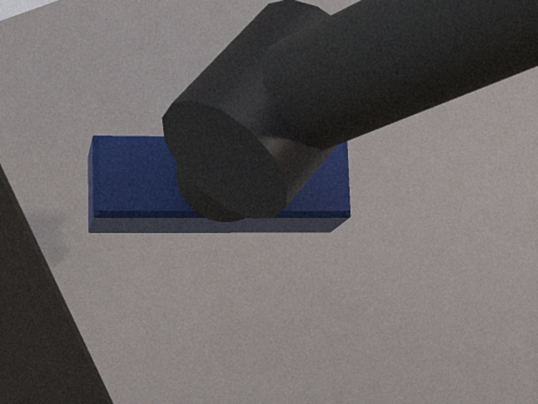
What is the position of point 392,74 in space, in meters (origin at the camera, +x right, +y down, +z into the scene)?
(0.044, -0.045, 0.476)

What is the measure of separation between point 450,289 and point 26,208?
0.339m

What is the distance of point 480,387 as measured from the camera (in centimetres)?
110.4

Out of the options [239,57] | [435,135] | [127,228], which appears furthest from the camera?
[435,135]

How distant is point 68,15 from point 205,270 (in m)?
0.232

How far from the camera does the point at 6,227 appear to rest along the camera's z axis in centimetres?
41.2

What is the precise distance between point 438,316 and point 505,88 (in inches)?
8.24

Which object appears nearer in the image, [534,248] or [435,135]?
[435,135]

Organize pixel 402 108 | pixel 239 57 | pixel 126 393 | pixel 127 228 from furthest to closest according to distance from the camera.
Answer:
pixel 126 393 > pixel 127 228 > pixel 239 57 > pixel 402 108

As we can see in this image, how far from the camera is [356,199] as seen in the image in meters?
0.924

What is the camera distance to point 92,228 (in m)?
0.693

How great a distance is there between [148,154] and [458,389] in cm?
50.7

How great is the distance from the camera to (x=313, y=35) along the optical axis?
1.656 feet

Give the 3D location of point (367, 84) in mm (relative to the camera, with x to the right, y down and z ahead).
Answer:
(35, -42, 485)

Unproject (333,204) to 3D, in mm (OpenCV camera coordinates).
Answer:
(32, 1, 684)

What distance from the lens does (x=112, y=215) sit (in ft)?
2.180

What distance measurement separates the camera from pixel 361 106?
494 millimetres

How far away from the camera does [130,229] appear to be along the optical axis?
0.699m

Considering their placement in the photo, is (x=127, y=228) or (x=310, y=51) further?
(x=127, y=228)

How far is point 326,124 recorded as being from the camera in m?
0.509

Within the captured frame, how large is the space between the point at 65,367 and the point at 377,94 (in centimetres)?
14.6

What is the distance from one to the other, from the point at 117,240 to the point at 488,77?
1.505 ft
